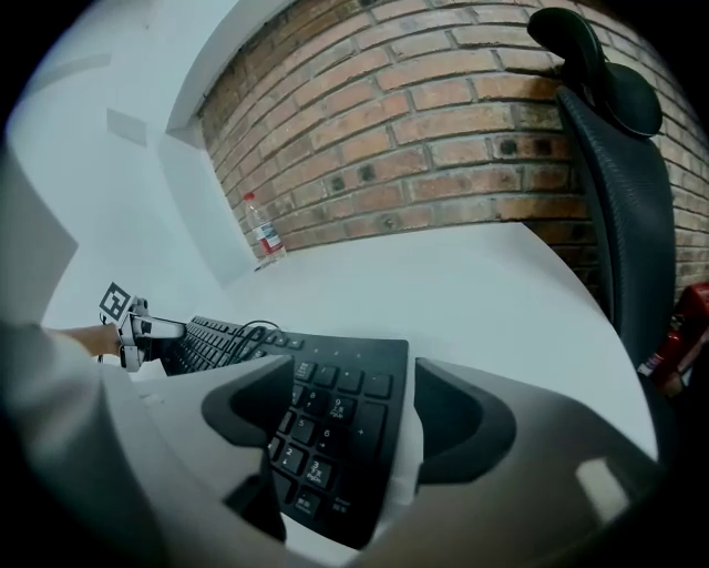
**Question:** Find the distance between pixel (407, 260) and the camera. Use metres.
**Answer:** 0.262

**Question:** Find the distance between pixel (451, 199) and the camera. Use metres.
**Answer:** 0.291

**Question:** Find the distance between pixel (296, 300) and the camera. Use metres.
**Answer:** 0.269

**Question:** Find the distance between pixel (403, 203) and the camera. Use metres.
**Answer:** 0.335

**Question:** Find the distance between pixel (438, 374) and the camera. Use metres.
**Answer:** 0.063

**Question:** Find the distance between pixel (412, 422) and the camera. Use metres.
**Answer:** 0.086

